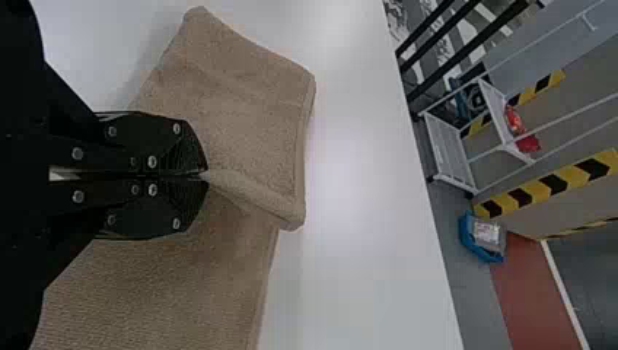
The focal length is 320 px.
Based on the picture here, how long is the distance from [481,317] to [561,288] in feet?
3.666

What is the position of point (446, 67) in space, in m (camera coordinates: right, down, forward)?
(0.888, -0.707, 2.103)

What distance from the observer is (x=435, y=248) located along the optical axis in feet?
1.444

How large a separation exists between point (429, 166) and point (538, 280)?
112.2 centimetres

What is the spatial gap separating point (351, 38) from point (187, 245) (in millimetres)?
496

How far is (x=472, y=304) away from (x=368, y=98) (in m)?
1.611

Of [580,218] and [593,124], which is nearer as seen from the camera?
[593,124]

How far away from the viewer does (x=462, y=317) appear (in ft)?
5.216

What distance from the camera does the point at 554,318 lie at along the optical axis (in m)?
2.055

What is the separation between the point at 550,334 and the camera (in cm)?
194.5

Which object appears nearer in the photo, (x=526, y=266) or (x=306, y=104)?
(x=306, y=104)

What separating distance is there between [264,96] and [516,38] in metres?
2.485

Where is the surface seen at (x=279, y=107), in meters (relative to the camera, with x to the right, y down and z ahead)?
(-0.041, -0.078, 0.372)

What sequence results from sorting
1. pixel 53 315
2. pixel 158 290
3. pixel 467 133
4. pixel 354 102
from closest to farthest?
pixel 53 315, pixel 158 290, pixel 354 102, pixel 467 133

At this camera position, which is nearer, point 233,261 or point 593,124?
point 233,261

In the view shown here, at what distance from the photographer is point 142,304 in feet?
0.717

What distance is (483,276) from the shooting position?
1849 millimetres

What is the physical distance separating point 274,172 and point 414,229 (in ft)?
0.741

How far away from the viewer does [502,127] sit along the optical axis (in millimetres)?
1778

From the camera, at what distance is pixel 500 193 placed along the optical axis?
199.7 cm

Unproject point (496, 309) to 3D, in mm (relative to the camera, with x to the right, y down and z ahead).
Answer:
(1027, 767, 1765)

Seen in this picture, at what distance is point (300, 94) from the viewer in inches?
15.58

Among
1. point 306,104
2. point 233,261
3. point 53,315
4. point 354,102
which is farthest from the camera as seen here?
point 354,102
